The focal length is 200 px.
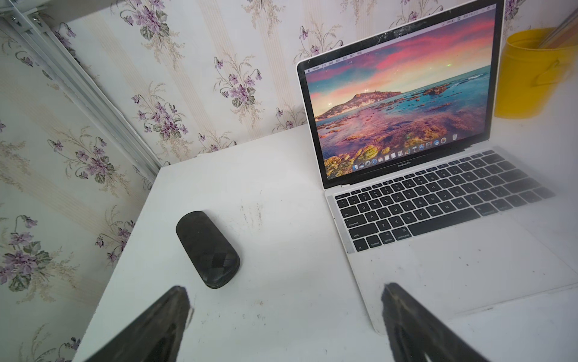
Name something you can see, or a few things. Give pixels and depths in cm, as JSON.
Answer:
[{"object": "long black case", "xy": [208, 249], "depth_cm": 32.1}]

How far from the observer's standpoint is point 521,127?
357mm

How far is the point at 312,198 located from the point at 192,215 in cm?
22.9

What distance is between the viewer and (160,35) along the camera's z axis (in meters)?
0.437

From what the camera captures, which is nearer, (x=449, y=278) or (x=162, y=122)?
(x=449, y=278)

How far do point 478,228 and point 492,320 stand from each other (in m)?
0.104

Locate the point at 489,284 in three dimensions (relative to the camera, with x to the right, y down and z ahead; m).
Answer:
(0.231, 0.112, 0.230)

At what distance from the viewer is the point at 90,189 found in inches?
17.20

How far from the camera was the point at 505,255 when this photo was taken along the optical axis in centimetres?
24.2

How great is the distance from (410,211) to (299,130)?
324 mm

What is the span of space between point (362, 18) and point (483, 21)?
0.237 metres

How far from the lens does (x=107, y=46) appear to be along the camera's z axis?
17.29 inches

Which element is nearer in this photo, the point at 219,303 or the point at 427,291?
the point at 427,291

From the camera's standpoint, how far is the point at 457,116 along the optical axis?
0.334 metres

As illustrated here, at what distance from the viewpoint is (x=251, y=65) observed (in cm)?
49.0

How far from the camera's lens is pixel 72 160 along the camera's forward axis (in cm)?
41.6

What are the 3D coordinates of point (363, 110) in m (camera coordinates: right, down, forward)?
(0.123, -0.100, 0.321)

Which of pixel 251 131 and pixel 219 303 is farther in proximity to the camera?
pixel 251 131
